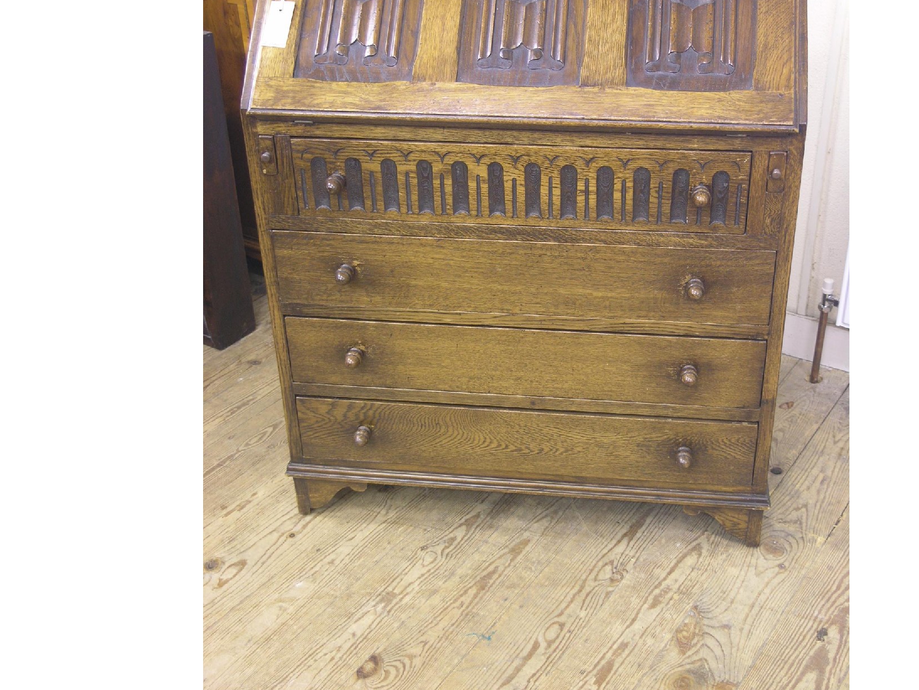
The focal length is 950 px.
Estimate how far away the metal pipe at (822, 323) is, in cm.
245.7
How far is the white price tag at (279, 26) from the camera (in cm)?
172.1
